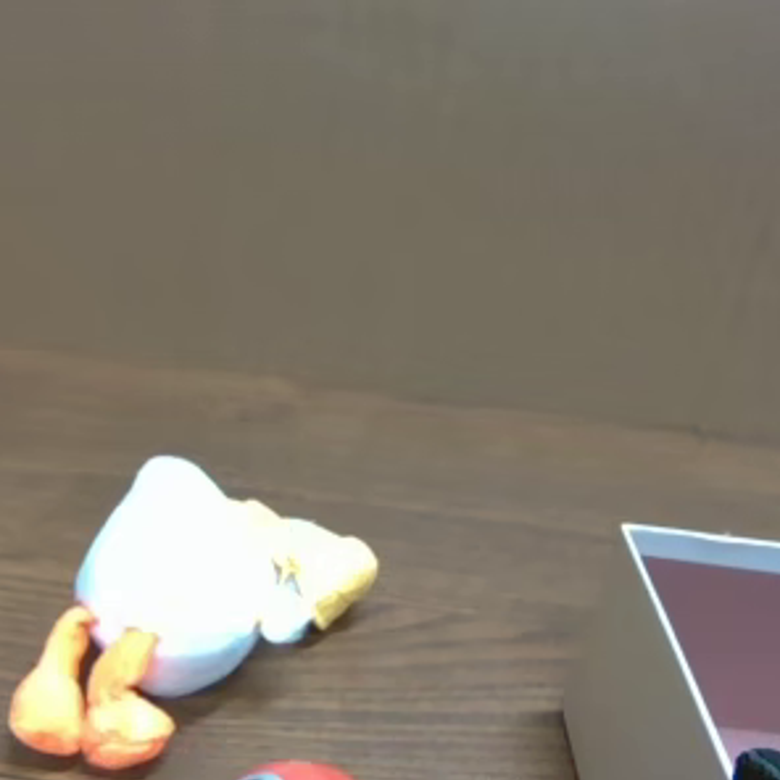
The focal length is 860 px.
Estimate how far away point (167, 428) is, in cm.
53.4
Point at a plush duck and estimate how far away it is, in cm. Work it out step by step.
Position in the image: (209, 575)
Edge pixels: (127, 766), (262, 504)
Size in pixels = √((262 − 127)² + (766 − 504)²) = 295 px
Physical size ≈ 11.7 cm
Depth = focal length × physical size / size in pixels = 860 × 11.7 / 295 = 34.1 cm
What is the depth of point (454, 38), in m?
0.493
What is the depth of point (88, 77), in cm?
51.8
